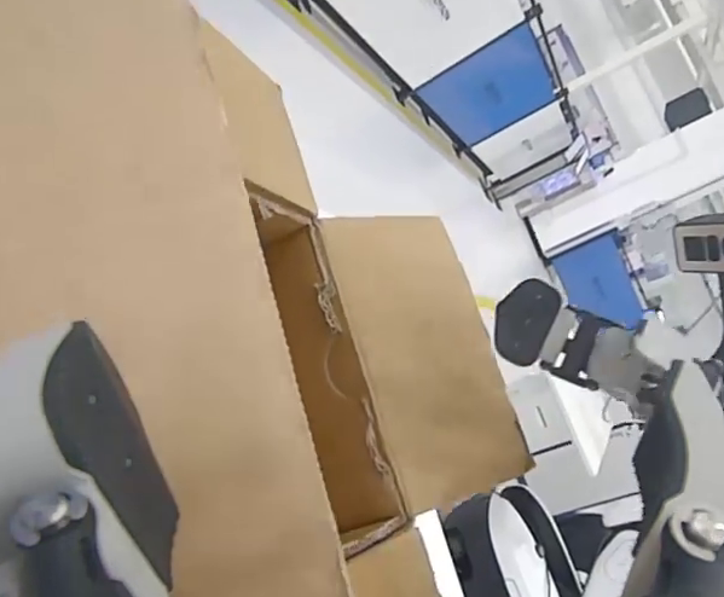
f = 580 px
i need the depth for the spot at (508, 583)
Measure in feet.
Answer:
5.8 feet
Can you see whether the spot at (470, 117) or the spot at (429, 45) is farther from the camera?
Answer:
the spot at (470, 117)
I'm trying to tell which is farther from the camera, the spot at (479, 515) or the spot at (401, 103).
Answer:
the spot at (401, 103)
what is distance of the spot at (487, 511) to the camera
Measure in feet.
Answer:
6.1 feet
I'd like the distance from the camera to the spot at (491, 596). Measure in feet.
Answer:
5.8 feet
